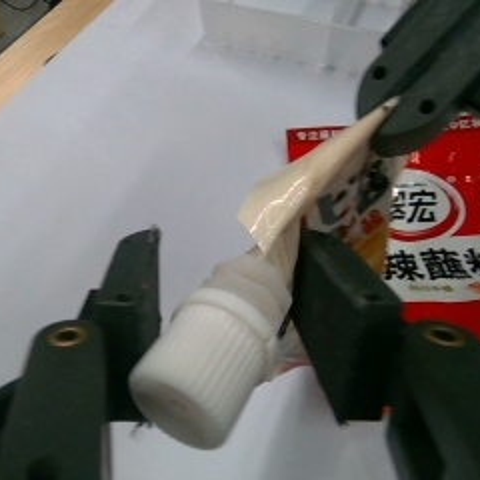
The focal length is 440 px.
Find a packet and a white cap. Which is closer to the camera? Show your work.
Packet: at (463, 265), depth ≈ 28.4 cm
White cap: at (207, 363), depth ≈ 7.2 cm
Comparison: 7.2 < 28.4
Closer: white cap
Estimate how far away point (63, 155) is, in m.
0.378
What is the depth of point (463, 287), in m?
0.271
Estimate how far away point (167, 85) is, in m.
0.417
